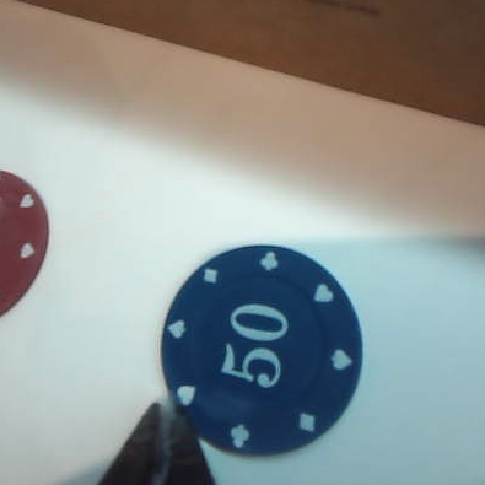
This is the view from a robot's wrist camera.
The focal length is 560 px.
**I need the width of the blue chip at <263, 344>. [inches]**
Approx. 1.5 in

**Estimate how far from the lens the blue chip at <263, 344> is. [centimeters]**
Approx. 10.8 cm

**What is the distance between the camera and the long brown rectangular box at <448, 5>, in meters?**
Approx. 0.089 m

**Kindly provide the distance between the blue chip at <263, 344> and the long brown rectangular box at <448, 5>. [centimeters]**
Approx. 6.8 cm

